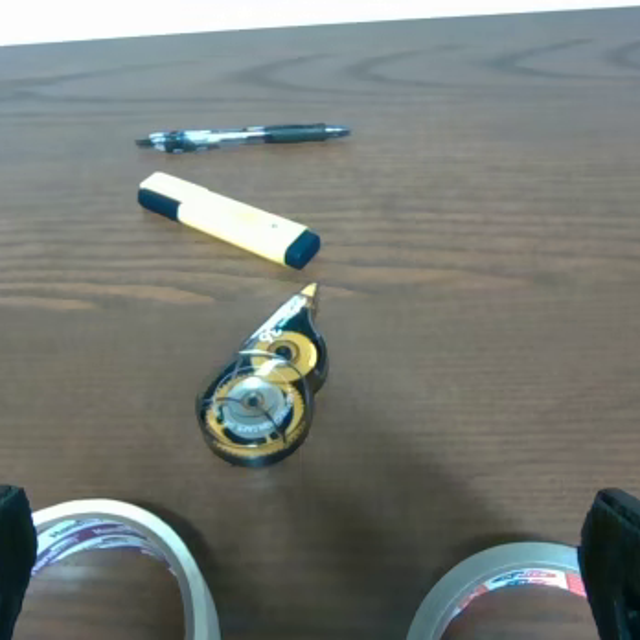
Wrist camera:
[request] Would moving the gripper right in the camera's view bring it closer to the tape roll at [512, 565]?
[reply] yes
[request] A card covers exactly one half of the image, right or left. Which half must it be if the tape roll is showing?
[reply] left
